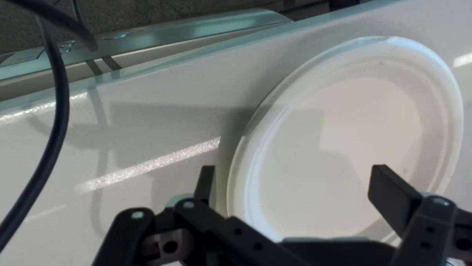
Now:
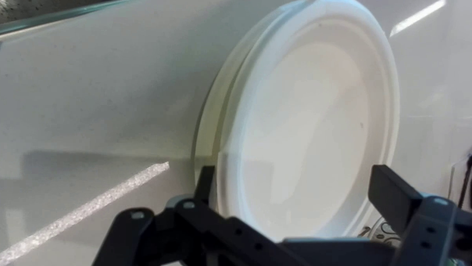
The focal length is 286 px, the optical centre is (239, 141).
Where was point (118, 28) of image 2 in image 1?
[235, 61]
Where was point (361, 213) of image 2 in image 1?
hidden
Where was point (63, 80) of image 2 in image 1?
[188, 96]
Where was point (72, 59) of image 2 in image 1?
[197, 82]
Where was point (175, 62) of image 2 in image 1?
[271, 91]
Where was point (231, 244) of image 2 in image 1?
on the gripper
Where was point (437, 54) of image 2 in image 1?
out of view
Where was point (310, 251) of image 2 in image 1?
on the gripper
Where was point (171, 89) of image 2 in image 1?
[263, 112]
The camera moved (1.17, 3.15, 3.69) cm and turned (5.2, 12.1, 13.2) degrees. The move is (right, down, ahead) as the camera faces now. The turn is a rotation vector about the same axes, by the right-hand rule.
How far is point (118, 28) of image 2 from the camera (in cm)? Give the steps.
Same point in image 1: (235, 61)
Lens distortion: small
Without the rotation = (235, 61) rotated by (-5.2, -12.1, -13.2) degrees = (159, 96)
Parallax in y = 96 - 28 = 68 px
Pixels from centre = 96 - 141 = -45 px
Depth = (focal length × move down - pixels from centre × move ahead) / parallax = (286 × 3.15 - (-45) × 3.69) / 68 = (900.9 - (-166.05)) / 68 = 1066.95 / 68 = 15.7 cm
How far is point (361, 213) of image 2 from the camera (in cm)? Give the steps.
Same point in image 1: hidden, so can't triangulate
Depth ≈ 28.5 cm
